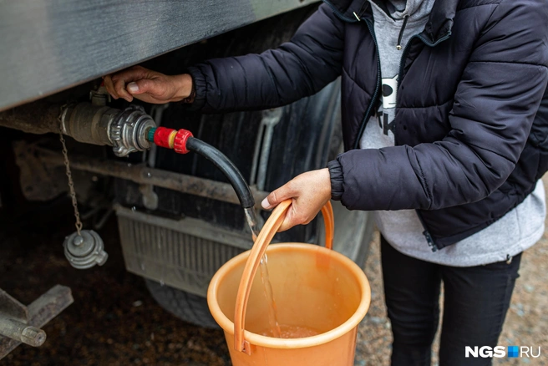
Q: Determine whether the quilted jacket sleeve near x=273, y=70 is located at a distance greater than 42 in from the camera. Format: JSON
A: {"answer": true}
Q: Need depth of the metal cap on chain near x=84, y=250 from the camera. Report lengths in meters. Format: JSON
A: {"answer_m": 1.843}
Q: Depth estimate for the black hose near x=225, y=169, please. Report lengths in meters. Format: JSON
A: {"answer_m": 1.590}
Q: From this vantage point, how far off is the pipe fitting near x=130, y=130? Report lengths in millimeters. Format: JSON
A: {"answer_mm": 1629}
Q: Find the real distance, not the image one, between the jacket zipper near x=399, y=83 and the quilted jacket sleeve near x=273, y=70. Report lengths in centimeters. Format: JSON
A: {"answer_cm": 31.9}
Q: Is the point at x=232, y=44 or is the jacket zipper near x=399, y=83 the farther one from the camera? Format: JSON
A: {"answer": "point at x=232, y=44"}
